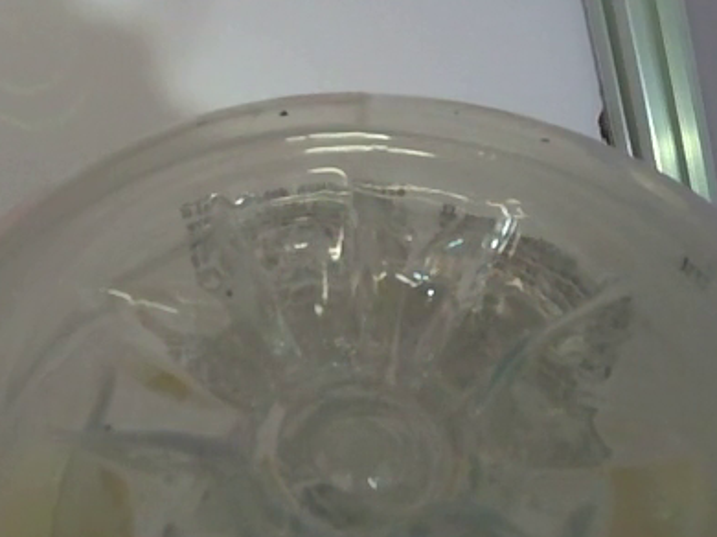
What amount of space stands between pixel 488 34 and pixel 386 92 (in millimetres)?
64

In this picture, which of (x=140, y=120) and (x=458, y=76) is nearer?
(x=140, y=120)

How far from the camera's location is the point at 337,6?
1.121ft

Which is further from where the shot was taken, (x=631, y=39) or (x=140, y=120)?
(x=631, y=39)

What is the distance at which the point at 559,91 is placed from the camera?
0.380 m

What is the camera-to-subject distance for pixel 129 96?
323 millimetres

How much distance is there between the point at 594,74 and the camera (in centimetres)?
38.4

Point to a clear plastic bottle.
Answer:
(363, 453)

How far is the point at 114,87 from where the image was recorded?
32.0 cm

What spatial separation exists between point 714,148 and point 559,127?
0.259 feet

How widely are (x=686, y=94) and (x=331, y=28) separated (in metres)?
0.186

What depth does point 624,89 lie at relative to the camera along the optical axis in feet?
1.220

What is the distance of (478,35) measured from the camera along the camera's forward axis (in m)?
0.363

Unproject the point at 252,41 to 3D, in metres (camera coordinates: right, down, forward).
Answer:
(-0.050, -0.108, 0.334)

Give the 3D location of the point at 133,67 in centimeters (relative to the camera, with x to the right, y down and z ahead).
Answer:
(-10.4, -9.3, 32.1)

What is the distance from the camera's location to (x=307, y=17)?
339mm

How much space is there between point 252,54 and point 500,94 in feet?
0.429
